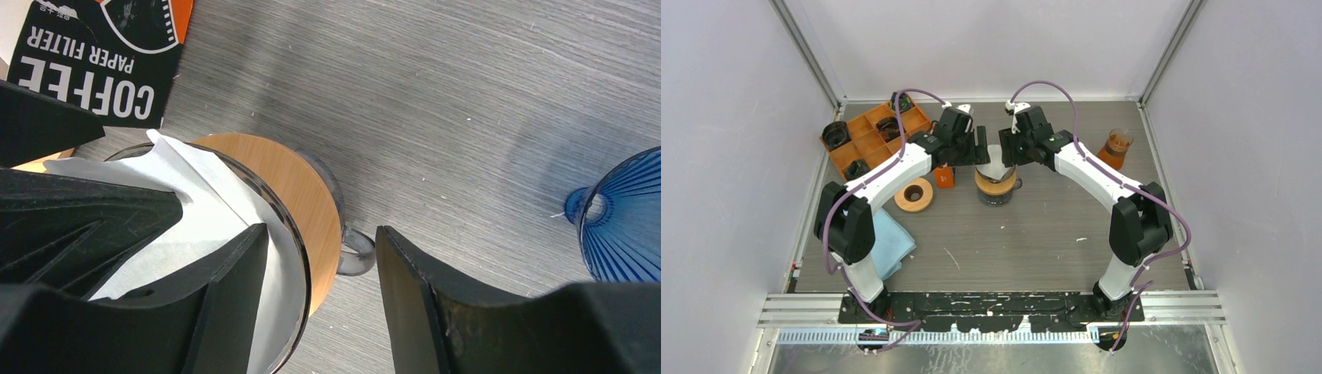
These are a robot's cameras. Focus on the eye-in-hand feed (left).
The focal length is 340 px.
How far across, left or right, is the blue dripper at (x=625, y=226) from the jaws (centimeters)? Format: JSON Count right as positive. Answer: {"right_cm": 20.9}
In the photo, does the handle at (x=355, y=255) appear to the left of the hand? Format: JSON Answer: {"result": false}
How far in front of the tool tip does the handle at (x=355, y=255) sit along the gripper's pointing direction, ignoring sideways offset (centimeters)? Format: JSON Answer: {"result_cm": 2.3}
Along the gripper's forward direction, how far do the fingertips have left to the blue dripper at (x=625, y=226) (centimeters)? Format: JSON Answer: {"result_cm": 4.6}
